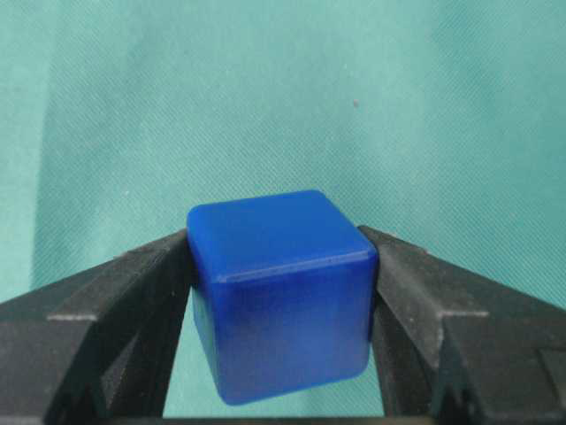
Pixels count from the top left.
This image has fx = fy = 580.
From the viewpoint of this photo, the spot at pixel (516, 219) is 23.0 cm away.
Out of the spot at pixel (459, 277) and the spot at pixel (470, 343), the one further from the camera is the spot at pixel (459, 277).
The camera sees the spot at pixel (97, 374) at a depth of 8.9 cm.
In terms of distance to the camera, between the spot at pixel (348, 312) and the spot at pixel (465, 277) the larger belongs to the spot at pixel (348, 312).
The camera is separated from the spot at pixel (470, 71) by 24.0 cm.
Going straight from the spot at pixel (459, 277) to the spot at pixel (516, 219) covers 13.2 cm.
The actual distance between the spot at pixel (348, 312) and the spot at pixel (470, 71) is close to 15.0 cm.
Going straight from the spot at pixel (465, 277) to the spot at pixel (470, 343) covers 2.8 cm.
